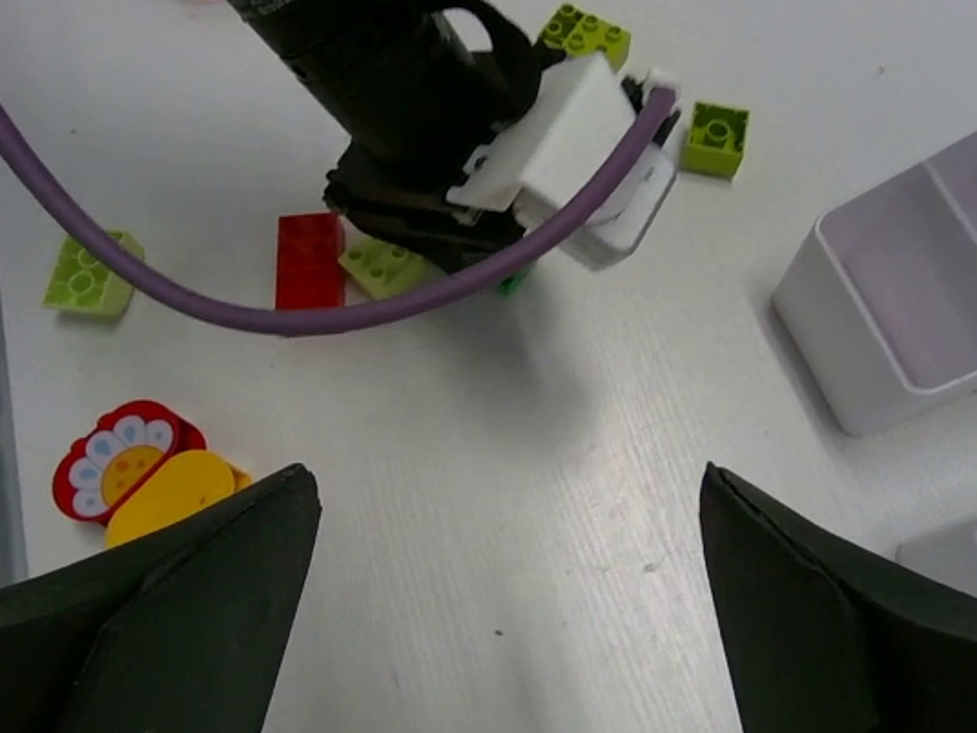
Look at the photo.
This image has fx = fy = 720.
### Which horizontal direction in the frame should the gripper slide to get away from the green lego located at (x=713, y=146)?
left

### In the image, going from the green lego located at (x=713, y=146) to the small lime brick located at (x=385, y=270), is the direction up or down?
down

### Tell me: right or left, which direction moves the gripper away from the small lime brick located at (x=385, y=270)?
right

